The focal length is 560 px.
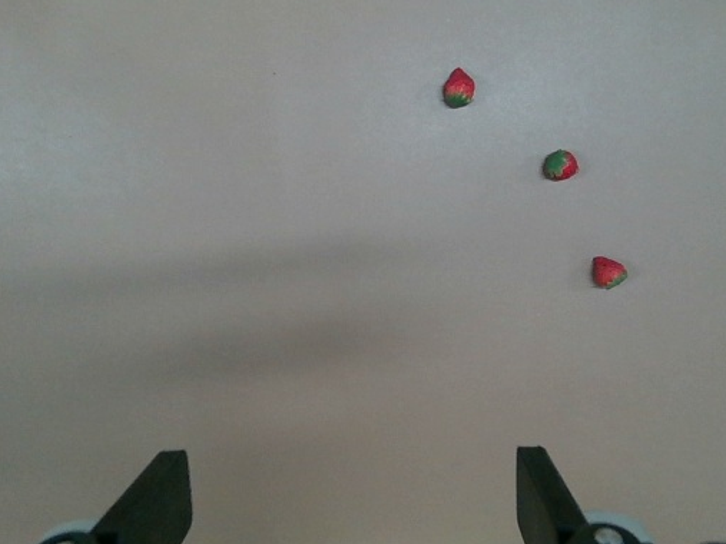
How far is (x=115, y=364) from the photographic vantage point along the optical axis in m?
0.66

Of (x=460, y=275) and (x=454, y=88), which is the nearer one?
(x=454, y=88)

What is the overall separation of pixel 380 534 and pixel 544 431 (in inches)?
9.33

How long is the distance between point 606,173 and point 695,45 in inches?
6.26

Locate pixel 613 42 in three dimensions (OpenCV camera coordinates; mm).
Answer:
(263, -242, 559)

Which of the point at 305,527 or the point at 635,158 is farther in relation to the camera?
the point at 305,527

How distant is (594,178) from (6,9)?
65.9cm

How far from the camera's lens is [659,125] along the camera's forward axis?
0.57 meters

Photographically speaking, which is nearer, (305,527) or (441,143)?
(441,143)

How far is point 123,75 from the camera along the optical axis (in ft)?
1.98

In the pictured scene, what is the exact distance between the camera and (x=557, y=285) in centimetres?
61.7

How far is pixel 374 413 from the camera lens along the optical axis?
0.66 m

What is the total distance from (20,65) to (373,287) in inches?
17.86

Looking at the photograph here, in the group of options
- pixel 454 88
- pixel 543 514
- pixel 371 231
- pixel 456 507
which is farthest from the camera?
pixel 456 507

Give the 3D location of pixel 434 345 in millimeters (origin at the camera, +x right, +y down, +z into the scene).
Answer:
(83, 84, 638)

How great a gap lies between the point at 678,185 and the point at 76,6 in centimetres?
67.6

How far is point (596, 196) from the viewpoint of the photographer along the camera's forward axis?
1.948ft

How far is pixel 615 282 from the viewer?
1.946ft

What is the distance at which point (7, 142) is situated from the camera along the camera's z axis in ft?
2.05

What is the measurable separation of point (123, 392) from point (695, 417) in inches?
26.48

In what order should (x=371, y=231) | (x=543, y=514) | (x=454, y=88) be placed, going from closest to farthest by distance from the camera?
(x=543, y=514) < (x=454, y=88) < (x=371, y=231)

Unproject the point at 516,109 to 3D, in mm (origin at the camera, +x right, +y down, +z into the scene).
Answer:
(165, -174, 581)

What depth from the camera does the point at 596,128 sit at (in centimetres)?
57.8
